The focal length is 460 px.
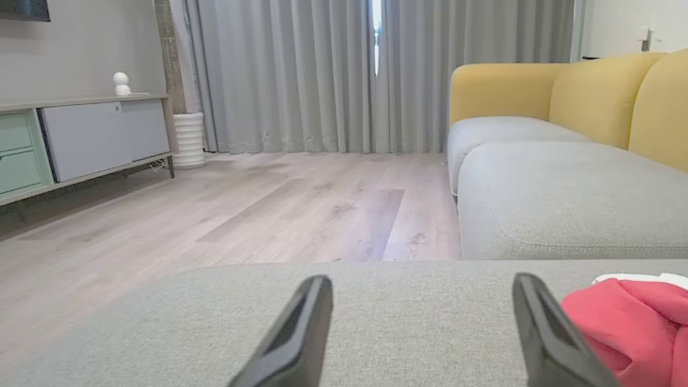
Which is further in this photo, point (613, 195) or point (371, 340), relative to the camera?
point (613, 195)

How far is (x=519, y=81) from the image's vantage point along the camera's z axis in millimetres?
2775

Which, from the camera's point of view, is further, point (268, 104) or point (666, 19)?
point (268, 104)

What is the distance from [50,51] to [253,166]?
1.260 metres

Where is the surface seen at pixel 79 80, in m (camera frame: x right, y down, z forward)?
(-1.448, -0.614, 2.896)

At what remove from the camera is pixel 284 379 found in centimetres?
7.2

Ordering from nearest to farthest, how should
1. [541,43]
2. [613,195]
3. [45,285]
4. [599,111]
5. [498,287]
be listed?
[498,287] < [613,195] < [45,285] < [599,111] < [541,43]

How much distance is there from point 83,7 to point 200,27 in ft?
3.772

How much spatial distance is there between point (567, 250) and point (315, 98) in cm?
346.0

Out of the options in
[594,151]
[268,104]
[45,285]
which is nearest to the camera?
[594,151]

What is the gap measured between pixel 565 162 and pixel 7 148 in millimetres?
2068

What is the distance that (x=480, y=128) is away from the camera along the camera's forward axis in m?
2.169

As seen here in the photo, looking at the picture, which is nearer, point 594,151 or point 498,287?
point 498,287

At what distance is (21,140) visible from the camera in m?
2.084

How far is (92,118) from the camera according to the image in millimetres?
2446

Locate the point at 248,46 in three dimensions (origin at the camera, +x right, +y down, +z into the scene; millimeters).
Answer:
(-727, -1146, 3984)

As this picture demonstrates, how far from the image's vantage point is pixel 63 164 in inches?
89.13

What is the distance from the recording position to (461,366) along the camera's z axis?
298 millimetres

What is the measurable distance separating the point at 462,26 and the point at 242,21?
5.613 feet

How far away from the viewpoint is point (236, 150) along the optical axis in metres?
4.175

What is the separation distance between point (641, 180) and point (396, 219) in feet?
3.871

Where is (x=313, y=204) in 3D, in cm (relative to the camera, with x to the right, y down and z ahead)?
(-13.7, 5.9, 230.7)

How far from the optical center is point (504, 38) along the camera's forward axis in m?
3.581
